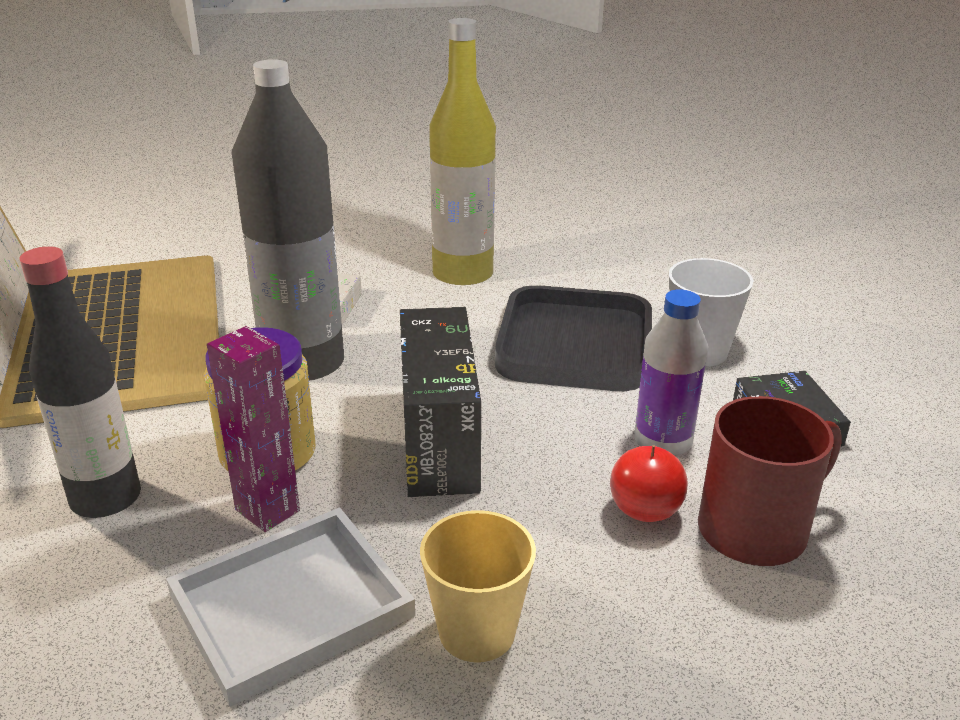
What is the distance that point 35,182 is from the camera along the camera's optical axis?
56.04 inches

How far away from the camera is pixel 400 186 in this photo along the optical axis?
142.1 cm

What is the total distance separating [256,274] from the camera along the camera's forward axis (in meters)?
0.928

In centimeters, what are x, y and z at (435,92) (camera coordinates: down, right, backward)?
(-50.4, -8.4, -180.7)

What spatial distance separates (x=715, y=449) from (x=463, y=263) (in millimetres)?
482

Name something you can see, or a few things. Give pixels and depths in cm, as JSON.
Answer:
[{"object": "bottle", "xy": [77, 394], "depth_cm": 74.4}]

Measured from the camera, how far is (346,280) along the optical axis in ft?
3.654

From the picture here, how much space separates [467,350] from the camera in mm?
851

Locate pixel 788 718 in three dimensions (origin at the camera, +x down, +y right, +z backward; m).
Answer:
(0.242, 0.208, -0.646)

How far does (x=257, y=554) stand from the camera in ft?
2.486

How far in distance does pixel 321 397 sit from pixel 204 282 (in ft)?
0.909

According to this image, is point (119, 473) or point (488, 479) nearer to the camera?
point (119, 473)

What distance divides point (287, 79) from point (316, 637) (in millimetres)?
483

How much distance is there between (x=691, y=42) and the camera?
212.7 cm

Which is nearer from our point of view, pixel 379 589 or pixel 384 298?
pixel 379 589

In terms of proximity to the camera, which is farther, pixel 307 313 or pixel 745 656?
pixel 307 313

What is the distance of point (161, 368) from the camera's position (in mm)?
981

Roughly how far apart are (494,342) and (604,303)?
0.147 metres
